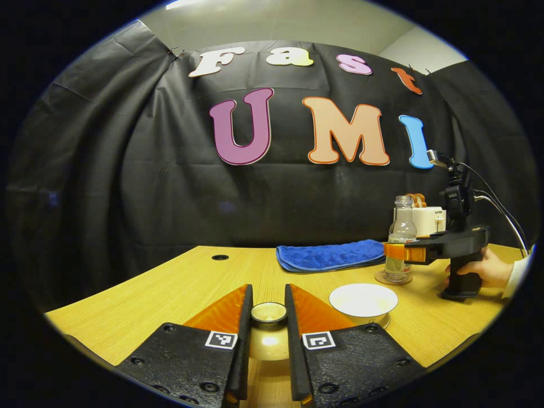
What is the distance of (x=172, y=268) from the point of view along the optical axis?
39.0 centimetres

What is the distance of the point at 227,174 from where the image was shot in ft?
2.197

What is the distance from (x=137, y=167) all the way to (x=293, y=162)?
1.931 ft

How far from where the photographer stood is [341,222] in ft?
2.081

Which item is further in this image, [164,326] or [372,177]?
[372,177]

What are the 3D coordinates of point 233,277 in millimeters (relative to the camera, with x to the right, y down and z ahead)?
(-85, 187, 367)

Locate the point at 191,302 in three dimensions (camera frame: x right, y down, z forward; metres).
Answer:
(-0.131, 0.184, 0.235)

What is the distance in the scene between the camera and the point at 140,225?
1.778 feet

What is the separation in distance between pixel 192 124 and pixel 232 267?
0.639 metres

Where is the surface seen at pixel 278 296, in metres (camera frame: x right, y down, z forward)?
(0.012, 0.186, 0.285)

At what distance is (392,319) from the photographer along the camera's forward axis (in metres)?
0.157

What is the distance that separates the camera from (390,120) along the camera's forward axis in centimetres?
58.8

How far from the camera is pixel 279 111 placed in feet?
2.070

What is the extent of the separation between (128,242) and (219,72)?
96.0 cm

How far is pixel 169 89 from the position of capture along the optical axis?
0.576 meters

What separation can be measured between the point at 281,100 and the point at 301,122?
0.144 meters

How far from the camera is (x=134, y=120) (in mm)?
489

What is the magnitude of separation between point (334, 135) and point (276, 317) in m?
0.675

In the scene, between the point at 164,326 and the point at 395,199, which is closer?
the point at 164,326

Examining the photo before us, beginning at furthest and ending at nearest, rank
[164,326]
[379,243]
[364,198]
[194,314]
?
[364,198] > [379,243] > [194,314] > [164,326]

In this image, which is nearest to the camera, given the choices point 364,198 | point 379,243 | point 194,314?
point 194,314

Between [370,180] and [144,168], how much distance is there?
33.77 inches
